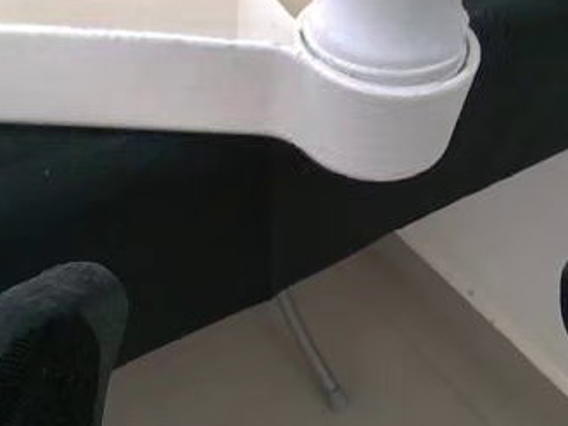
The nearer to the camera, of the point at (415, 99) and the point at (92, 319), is the point at (92, 319).
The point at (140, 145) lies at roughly 23.4 centimetres from the camera.
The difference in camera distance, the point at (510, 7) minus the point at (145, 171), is 6.5 centimetres.
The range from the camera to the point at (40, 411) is 7.3 centimetres.
